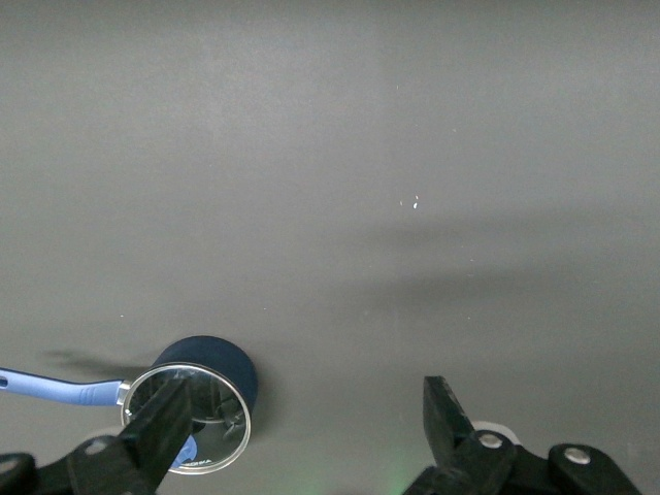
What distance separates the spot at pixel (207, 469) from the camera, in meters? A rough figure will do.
0.54

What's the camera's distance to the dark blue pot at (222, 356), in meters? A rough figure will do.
0.56

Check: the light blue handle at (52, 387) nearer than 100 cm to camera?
Yes

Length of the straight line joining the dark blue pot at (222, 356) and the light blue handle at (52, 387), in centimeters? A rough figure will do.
21

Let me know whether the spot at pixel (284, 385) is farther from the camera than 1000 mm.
No

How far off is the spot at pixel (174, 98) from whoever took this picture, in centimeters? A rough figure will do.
50

